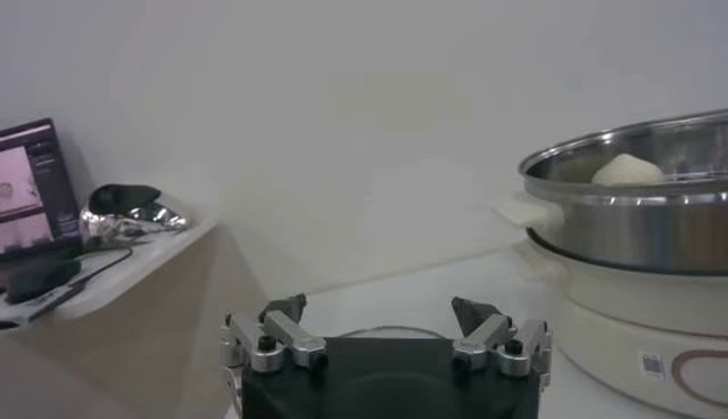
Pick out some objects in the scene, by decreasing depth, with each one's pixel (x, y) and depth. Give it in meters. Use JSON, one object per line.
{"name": "laptop", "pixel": [39, 210], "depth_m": 0.705}
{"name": "black computer mouse", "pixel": [30, 282], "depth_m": 0.478}
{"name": "white steamed bun", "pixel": [626, 169], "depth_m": 0.435}
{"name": "white electric cooker", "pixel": [602, 364], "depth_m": 0.359}
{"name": "white electric cooker", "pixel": [634, 218], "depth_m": 0.288}
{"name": "stainless steel steamer pot", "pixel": [679, 224], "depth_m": 0.269}

